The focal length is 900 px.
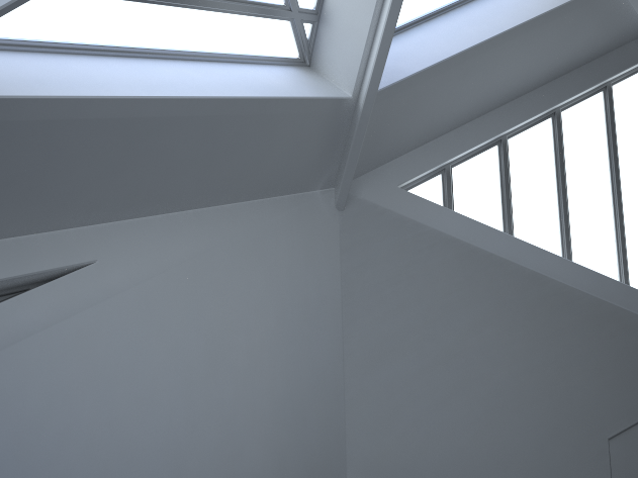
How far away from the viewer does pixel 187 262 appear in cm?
1293

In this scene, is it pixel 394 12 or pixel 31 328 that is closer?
pixel 31 328

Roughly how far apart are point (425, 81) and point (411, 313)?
4.24 metres

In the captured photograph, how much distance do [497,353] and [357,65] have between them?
20.1 ft

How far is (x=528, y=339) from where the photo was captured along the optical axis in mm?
17213

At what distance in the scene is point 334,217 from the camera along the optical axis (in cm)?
1663

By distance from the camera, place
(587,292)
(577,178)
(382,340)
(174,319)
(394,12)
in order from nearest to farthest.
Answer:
1. (174,319)
2. (394,12)
3. (382,340)
4. (587,292)
5. (577,178)

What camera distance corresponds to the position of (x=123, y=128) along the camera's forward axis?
436 inches

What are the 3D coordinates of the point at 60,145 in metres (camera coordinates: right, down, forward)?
(-2.99, -1.08, 10.38)

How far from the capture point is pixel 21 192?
1037cm

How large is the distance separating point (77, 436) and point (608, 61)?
13.8 m

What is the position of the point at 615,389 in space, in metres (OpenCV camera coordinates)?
(5.77, 2.94, 17.43)

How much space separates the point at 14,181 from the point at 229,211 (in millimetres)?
4443

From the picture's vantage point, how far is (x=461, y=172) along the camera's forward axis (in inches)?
722

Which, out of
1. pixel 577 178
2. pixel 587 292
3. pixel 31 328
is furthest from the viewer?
pixel 577 178

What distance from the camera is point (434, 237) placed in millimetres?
17188

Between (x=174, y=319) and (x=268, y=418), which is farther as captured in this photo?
(x=268, y=418)

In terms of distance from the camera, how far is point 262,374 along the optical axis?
1405 cm

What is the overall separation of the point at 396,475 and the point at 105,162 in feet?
26.6

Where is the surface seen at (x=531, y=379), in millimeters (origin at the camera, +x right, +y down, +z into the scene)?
(4045, 2679, 17025)

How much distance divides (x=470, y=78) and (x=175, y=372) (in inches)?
323

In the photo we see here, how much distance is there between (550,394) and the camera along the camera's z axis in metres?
17.1

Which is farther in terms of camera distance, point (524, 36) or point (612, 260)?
point (612, 260)
